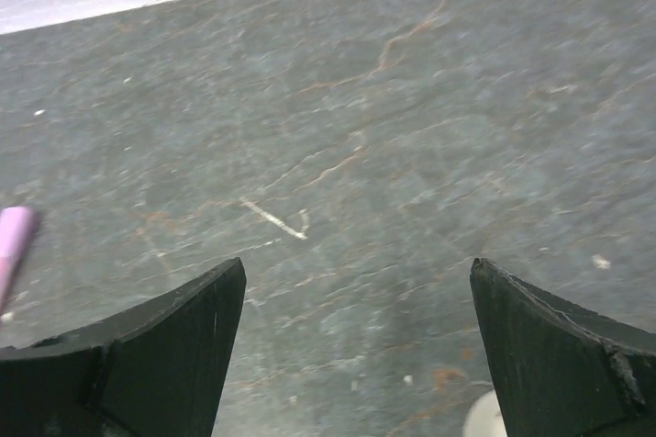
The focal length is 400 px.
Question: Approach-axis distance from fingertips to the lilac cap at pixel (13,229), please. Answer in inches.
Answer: 4.6 in.

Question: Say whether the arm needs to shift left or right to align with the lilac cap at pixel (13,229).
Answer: Left.

